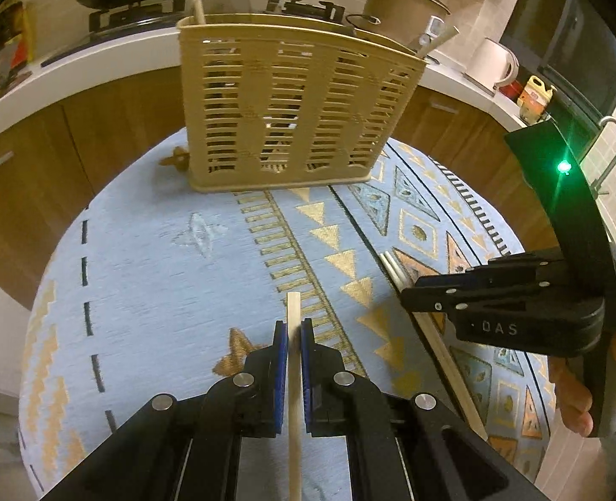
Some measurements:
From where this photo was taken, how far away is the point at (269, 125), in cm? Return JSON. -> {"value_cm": 17.7}
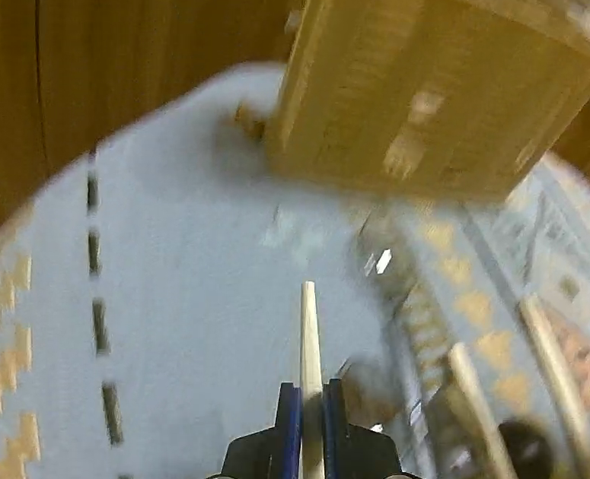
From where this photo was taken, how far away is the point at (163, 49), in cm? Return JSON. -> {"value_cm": 39.7}
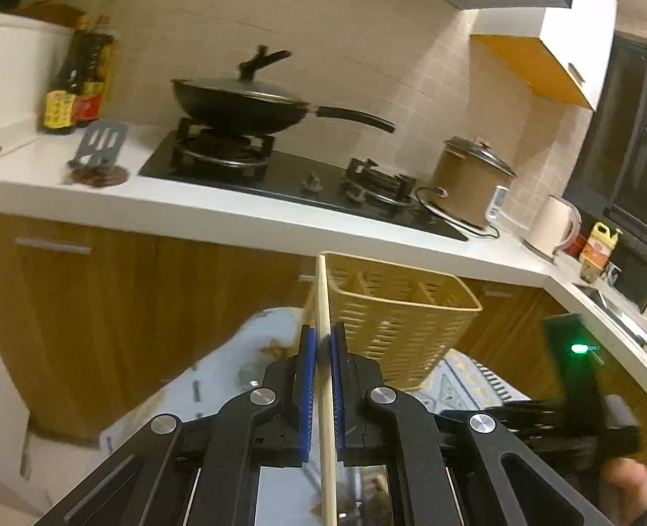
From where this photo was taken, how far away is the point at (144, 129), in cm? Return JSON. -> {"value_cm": 69.2}
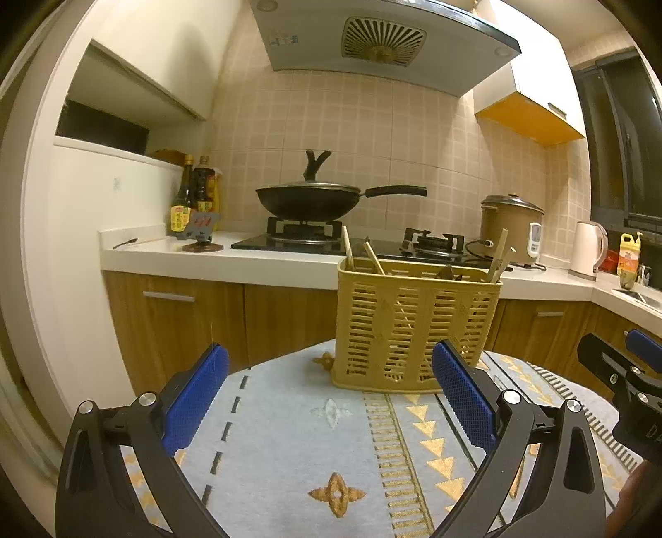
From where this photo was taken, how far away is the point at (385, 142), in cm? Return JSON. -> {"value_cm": 94.8}
